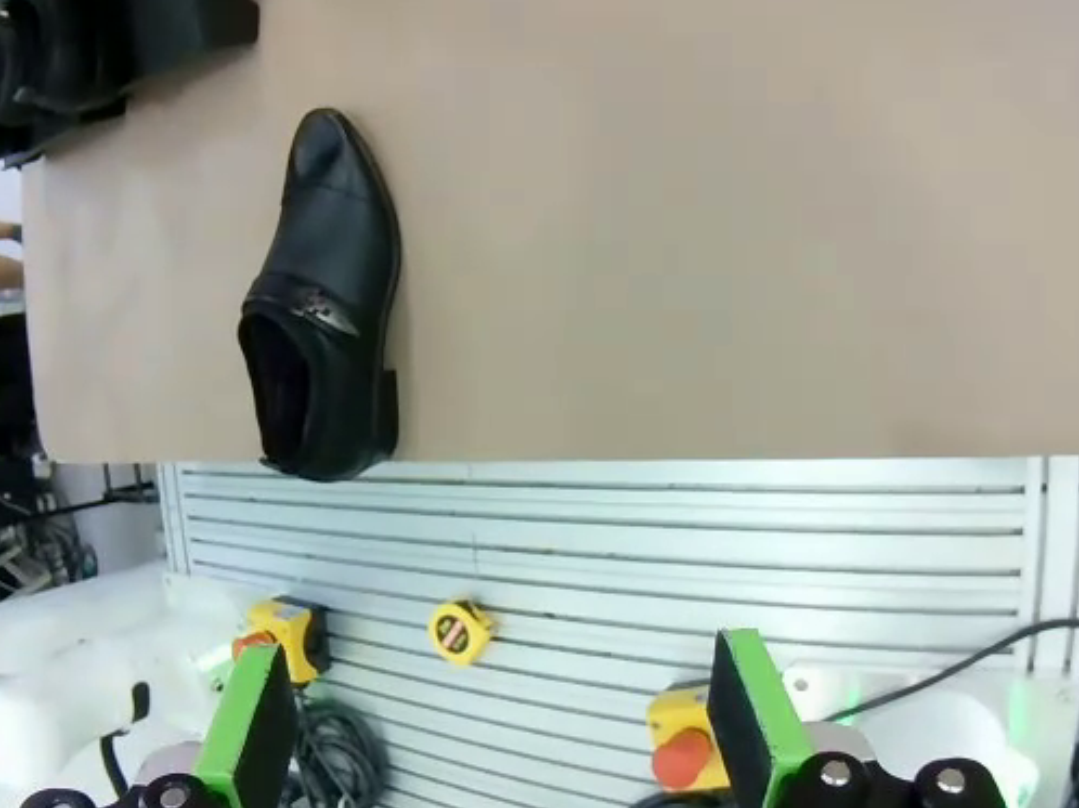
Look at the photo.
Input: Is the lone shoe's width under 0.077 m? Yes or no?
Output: No.
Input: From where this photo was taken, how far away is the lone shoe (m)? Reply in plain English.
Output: The distance between the lens and the lone shoe is 0.523 m.
